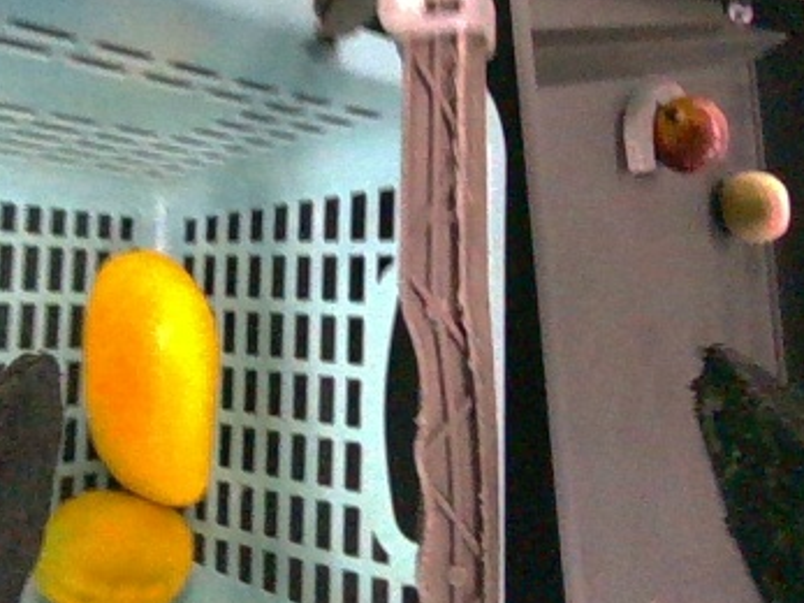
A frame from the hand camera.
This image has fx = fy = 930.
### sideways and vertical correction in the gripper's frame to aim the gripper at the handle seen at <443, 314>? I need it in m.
The alignment correction needed for the handle seen at <443, 314> in the gripper frame is 0.022 m to the right and 0.038 m down.

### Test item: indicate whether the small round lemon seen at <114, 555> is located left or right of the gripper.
Left, judging by the image.

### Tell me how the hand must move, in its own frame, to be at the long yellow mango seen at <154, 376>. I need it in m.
Go 0.066 m to the left, 0.220 m down and 0.246 m forward.

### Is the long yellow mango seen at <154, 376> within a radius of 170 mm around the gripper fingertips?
No

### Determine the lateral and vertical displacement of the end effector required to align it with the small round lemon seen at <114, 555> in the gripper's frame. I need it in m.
The alignment correction needed for the small round lemon seen at <114, 555> in the gripper frame is 0.082 m to the left and 0.283 m down.

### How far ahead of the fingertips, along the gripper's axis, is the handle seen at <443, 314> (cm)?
About 6.0 cm.

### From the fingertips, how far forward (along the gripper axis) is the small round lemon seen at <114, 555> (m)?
Estimated 0.199 m.

